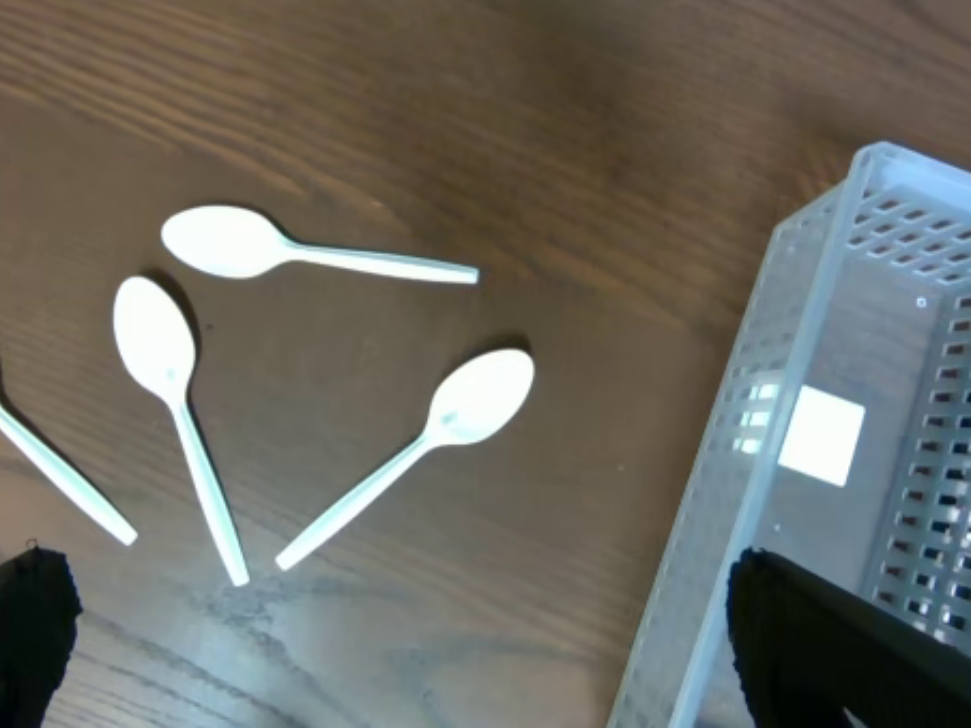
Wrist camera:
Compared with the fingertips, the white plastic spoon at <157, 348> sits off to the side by 12.4 cm to the left.
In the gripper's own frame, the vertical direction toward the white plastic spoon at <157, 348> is down.
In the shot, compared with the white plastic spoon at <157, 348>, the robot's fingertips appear lower.
